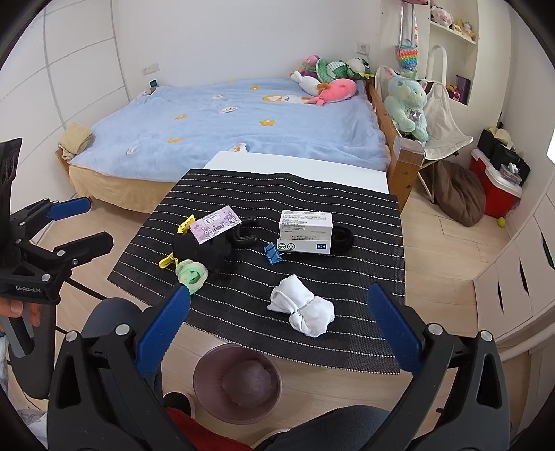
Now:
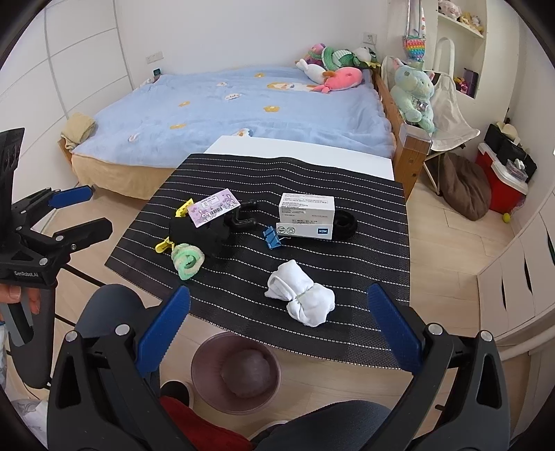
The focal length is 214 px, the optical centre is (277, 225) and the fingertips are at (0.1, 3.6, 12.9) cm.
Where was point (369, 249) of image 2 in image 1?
[366, 262]
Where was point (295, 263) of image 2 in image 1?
[296, 278]
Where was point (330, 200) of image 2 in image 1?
[328, 216]
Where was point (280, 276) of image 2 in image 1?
[282, 290]
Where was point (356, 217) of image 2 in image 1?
[353, 231]
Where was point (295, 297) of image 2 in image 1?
[296, 310]
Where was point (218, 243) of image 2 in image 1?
[221, 259]
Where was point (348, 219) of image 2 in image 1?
[345, 233]
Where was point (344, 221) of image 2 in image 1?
[341, 235]
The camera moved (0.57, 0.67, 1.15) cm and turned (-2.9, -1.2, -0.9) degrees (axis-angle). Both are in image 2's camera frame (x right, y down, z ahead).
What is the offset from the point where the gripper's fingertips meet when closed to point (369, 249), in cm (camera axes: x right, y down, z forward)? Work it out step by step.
In image 1: (366, 262)
Lens distortion: small
Corrected for the turn = (366, 262) rotated by (2.9, 1.2, 0.9) degrees = (370, 253)
Shift in y = 253 - 249 = 4 px, too small to triangulate
Depth by eye ~ 25.3 cm
Right of the camera ~ 11.8 cm
Down from the camera ~ 3.2 cm
Offset = (right, down, depth) - fingertips = (11.8, 3.2, 25.3) - (0.1, 3.6, 12.9) = (11.7, -0.4, 12.4) cm
If I closed now, would that point be between the fingertips? no
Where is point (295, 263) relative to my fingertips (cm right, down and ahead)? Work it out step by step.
In image 1: (296, 278)
Lens distortion: small
Corrected for the turn = (296, 278) rotated by (2.9, 1.2, 0.9) degrees = (300, 267)
Shift in x = 300 - 295 = 5 px, too small to triangulate
Depth by eye ~ 20.8 cm
Right of the camera = (x - centre x) * depth / focal length = (295 - 277) * 20.8 / 214 = 1.7 cm
Down from the camera = (y - centre y) * depth / focal length = (263 - 225) * 20.8 / 214 = 3.7 cm
Offset = (right, down, depth) - fingertips = (1.7, 3.7, 20.8) - (0.1, 3.6, 12.9) = (1.6, 0.1, 7.9) cm
If I closed now, would that point be between the fingertips? no
